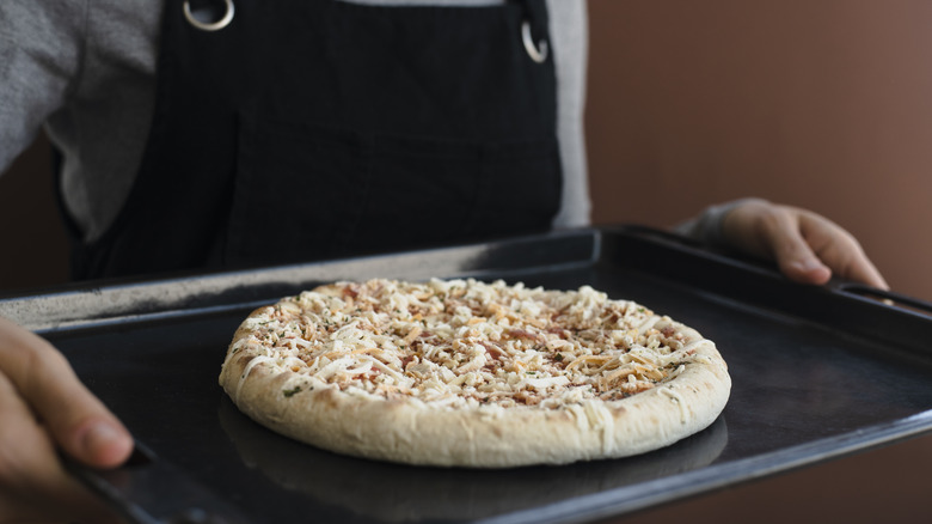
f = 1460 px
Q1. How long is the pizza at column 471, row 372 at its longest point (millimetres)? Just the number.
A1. 276

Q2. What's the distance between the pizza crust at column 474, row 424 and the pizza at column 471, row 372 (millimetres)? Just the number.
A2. 72

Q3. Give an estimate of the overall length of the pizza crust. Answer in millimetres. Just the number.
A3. 243

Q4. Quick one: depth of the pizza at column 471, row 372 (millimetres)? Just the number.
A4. 791

